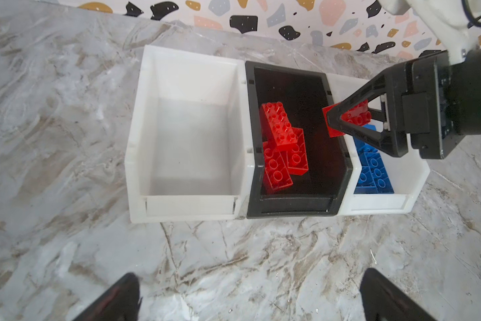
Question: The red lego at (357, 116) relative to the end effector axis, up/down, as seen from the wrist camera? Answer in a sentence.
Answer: Moving 1.5 centimeters up aligns it.

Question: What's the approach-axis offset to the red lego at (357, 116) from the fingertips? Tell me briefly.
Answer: The red lego at (357, 116): 17.6 centimeters.

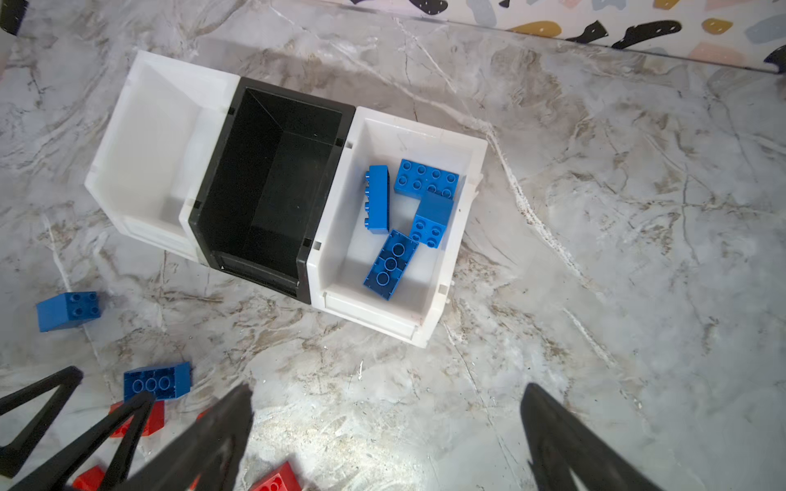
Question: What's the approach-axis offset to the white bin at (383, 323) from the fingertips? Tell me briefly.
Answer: The white bin at (383, 323): 14.1 centimeters.

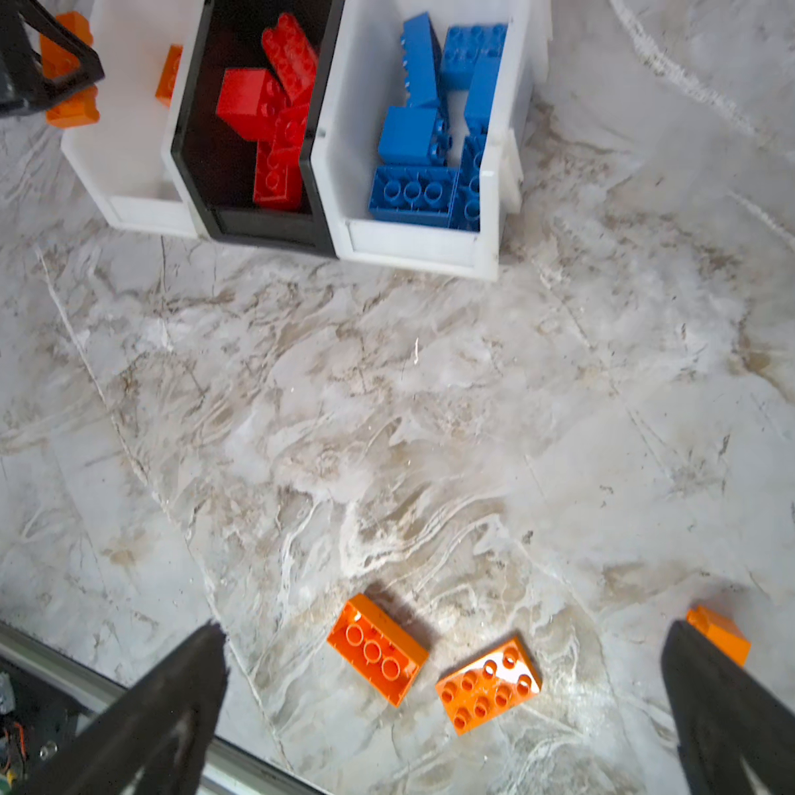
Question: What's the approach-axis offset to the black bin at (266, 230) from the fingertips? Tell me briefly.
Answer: The black bin at (266, 230): 29.4 centimeters.

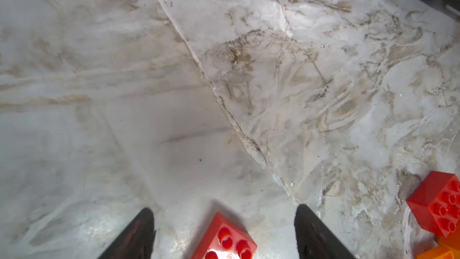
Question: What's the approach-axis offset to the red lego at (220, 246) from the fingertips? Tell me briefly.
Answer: The red lego at (220, 246): 2.4 centimeters.

